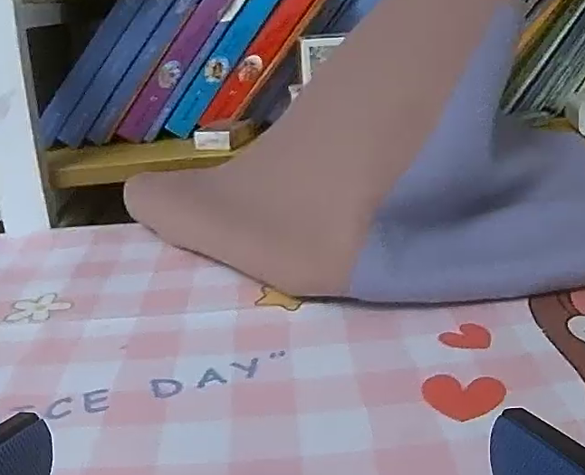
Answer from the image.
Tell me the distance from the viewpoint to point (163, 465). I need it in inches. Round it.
9 inches.
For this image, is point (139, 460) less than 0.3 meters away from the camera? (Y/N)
Y.
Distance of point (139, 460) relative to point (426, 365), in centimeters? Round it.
13 centimeters.
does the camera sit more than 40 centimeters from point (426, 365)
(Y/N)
N.
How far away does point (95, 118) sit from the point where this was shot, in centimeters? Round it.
55 centimeters.
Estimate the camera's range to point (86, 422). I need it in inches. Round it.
10 inches.
